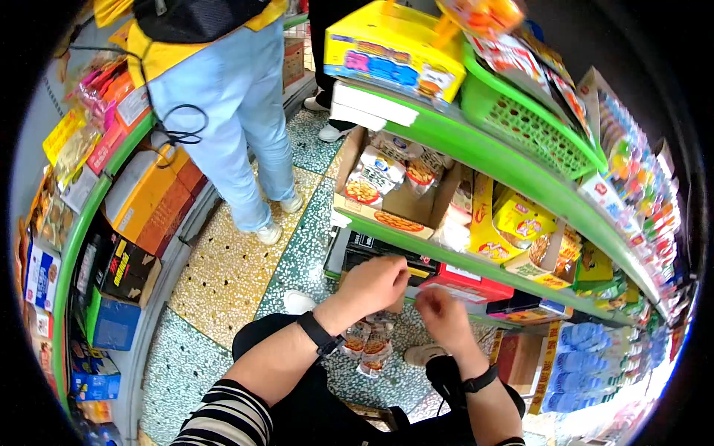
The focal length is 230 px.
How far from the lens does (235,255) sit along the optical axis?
815 mm

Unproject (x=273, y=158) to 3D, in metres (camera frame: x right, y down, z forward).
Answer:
(-0.250, -0.195, 0.641)

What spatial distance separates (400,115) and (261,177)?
0.643 m

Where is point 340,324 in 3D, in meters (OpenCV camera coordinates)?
(-0.022, 0.137, 0.287)

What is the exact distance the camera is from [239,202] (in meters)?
0.593

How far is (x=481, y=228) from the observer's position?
374 millimetres

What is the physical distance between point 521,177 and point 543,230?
0.556ft

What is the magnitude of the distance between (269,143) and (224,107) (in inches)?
9.01

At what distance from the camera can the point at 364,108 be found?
200mm

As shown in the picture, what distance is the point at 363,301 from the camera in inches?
12.09

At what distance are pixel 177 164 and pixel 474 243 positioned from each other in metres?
0.863

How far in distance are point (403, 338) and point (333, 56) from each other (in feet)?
2.829

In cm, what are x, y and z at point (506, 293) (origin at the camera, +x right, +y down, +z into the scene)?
(42.6, 20.0, 52.4)

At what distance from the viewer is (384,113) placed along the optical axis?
0.199 meters

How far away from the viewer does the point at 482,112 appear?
16.9 centimetres

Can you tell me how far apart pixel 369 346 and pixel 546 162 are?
715mm

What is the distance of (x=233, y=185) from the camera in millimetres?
531

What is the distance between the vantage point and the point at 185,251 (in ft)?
2.406
